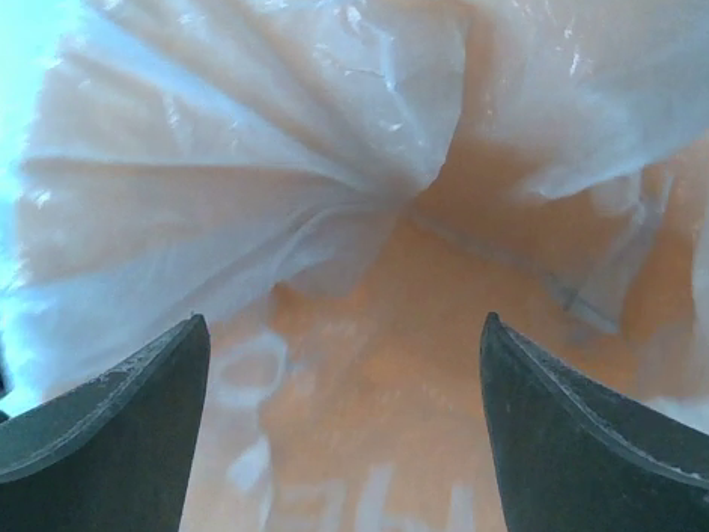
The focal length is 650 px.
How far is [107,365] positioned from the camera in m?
0.21

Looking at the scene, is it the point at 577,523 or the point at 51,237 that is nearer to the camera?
the point at 577,523

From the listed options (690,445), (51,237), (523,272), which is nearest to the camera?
(690,445)

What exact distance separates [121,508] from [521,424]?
0.224 ft

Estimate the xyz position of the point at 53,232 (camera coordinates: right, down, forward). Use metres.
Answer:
(-0.091, -0.010, 0.194)

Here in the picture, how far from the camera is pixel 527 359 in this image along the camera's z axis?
117 mm

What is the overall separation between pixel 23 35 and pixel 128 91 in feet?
1.21

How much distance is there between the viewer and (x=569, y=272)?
1.084 feet

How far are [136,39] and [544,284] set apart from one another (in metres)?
0.23

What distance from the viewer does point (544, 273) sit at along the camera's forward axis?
1.103 feet

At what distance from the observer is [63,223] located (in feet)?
0.64

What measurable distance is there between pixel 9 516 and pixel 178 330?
0.235 ft

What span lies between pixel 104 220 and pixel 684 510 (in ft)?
0.61

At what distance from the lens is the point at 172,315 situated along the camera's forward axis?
0.762 ft

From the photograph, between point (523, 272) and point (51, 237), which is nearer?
point (51, 237)

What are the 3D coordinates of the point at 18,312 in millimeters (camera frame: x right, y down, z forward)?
(-99, 14, 190)

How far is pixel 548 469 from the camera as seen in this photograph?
0.10m

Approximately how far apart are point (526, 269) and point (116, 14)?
23.3 cm

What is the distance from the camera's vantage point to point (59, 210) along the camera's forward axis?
0.19 meters

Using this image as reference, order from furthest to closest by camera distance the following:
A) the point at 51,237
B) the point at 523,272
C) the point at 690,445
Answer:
the point at 523,272 > the point at 51,237 > the point at 690,445

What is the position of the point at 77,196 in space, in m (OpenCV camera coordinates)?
(-0.085, -0.021, 0.197)

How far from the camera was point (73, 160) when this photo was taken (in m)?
0.19
